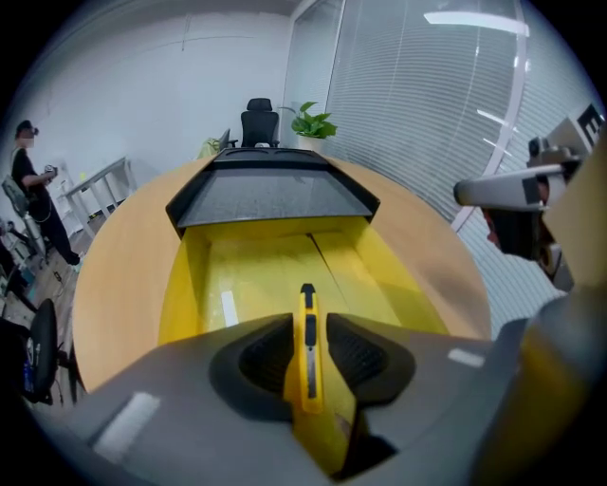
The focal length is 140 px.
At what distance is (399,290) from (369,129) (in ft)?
2.92

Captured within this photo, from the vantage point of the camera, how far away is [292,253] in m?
0.17

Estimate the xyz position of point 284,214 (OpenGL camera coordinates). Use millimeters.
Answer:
(-20, 25, -128)

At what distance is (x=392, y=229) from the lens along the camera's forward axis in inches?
10.24

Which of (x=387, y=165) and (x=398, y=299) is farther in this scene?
(x=387, y=165)

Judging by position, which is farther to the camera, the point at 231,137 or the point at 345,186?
the point at 231,137

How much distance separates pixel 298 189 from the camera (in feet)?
0.56

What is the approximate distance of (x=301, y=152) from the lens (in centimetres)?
28.0

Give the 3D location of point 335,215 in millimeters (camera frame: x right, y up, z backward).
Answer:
(29, 26, -141)

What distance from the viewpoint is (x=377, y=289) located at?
0.15m

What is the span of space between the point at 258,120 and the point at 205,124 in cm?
76.4

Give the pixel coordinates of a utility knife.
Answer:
(309, 332)

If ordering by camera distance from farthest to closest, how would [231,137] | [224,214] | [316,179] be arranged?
[231,137]
[316,179]
[224,214]

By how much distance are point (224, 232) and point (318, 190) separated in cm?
12.6

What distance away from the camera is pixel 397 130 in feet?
1.67

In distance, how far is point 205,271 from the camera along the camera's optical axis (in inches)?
5.25

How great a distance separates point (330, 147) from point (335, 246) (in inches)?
42.10

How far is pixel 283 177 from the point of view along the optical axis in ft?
0.65
